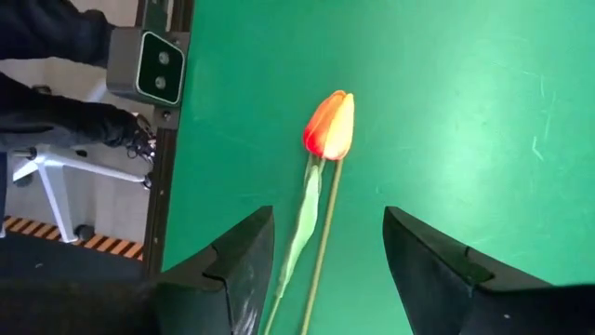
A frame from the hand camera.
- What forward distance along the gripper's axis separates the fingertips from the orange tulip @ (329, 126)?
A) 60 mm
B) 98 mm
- B) 98 mm
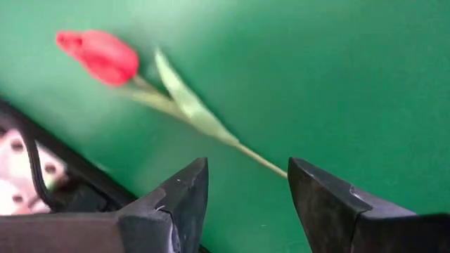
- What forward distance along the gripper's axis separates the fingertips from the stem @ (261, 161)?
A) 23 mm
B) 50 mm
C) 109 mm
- C) 109 mm
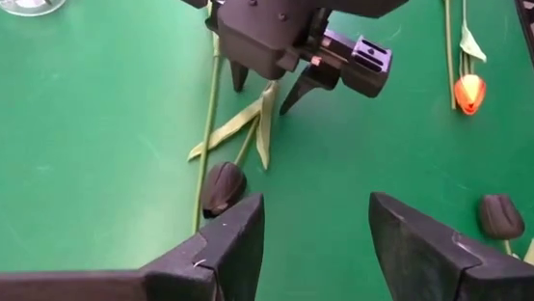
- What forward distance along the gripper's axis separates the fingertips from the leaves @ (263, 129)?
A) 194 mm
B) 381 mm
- A) 194 mm
